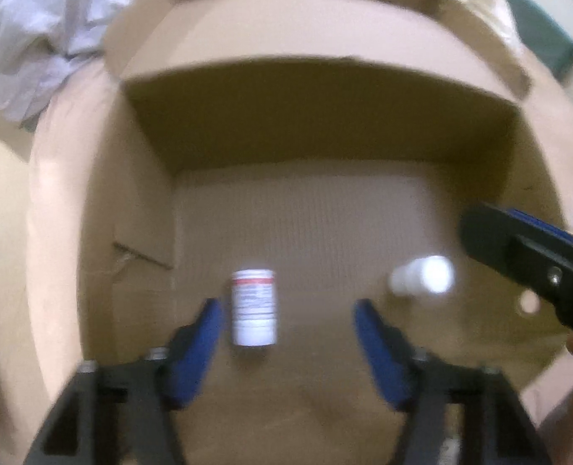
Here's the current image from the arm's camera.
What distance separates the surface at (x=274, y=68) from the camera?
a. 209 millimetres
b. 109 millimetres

b

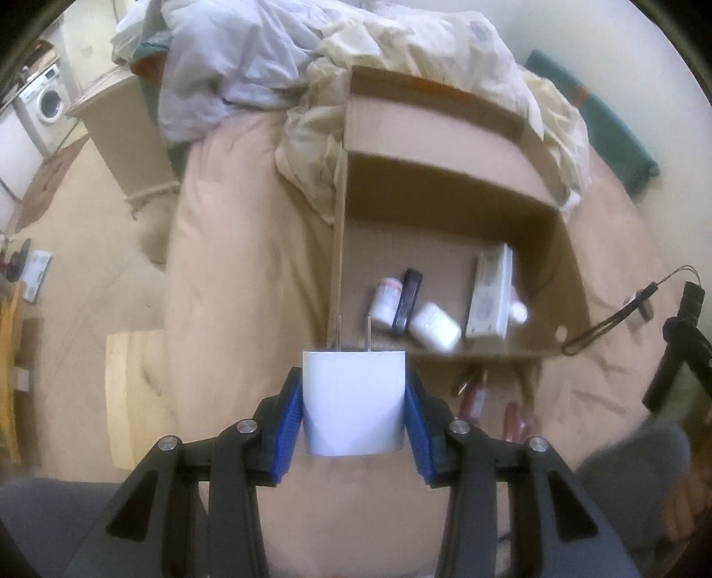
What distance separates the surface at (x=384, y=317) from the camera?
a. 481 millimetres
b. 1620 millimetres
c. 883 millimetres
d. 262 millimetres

d

